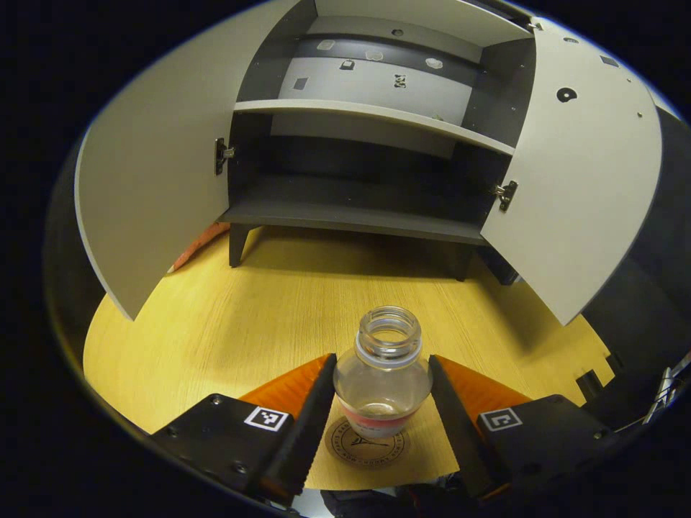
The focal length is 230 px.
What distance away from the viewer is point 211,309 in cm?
30.5

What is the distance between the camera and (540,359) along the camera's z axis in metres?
0.24

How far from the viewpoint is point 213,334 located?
0.884ft

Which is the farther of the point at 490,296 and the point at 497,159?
the point at 490,296

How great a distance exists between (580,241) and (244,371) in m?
0.43

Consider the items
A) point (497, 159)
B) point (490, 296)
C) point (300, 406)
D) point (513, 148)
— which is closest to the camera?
point (300, 406)

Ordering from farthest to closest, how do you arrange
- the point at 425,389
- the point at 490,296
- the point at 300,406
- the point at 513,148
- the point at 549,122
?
1. the point at 490,296
2. the point at 513,148
3. the point at 549,122
4. the point at 425,389
5. the point at 300,406

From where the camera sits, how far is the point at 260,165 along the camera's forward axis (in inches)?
17.92

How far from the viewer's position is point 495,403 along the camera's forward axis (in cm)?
7.0

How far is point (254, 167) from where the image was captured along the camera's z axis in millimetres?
411

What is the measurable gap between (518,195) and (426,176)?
29.0 centimetres

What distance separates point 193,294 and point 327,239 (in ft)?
0.95

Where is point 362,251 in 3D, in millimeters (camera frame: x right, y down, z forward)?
(33, -17, 453)

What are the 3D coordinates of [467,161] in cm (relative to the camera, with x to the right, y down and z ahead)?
(25.1, -24.3, 40.1)

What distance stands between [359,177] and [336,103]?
28.6 cm

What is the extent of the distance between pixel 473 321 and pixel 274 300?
12.38 inches

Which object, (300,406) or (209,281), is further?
(209,281)

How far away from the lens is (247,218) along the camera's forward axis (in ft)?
1.00

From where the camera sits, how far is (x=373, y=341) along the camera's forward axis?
102 millimetres

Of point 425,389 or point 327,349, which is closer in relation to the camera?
point 425,389

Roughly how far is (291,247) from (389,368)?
37.7 cm

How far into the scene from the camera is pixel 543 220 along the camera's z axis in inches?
8.16

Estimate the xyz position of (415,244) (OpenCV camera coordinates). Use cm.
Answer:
(15.3, -3.6, 48.7)
